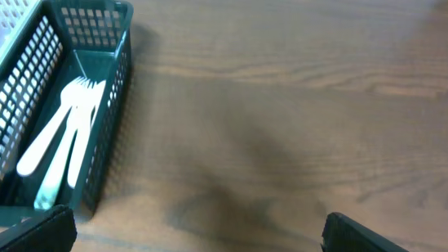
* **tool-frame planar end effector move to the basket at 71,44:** left: 197mm, then up: 26mm
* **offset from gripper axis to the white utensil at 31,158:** left: 198mm, then down: 86mm
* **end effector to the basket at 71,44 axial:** 356mm
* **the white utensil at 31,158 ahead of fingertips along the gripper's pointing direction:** 199mm
